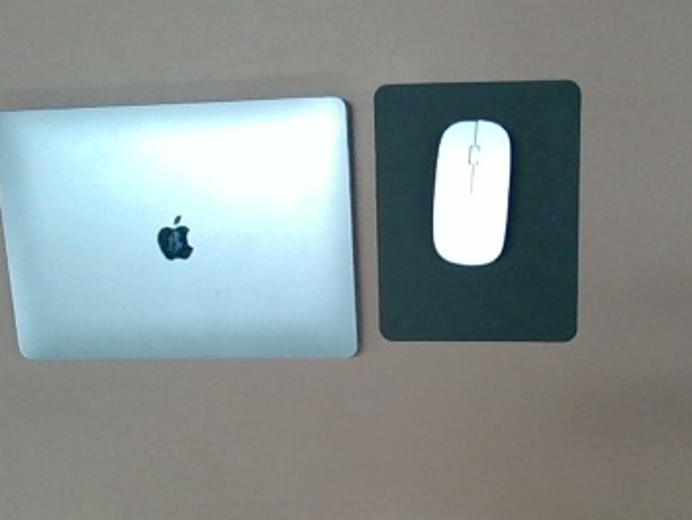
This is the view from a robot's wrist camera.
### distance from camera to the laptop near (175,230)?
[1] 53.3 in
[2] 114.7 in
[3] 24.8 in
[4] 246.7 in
3

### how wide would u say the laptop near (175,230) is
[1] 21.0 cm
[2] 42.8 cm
1

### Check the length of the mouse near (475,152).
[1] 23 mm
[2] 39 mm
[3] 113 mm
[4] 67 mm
3

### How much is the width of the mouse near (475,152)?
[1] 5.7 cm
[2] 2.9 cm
1

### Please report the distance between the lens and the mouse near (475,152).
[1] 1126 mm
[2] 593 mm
2

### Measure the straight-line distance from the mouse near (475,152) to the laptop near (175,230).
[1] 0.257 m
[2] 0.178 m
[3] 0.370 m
1

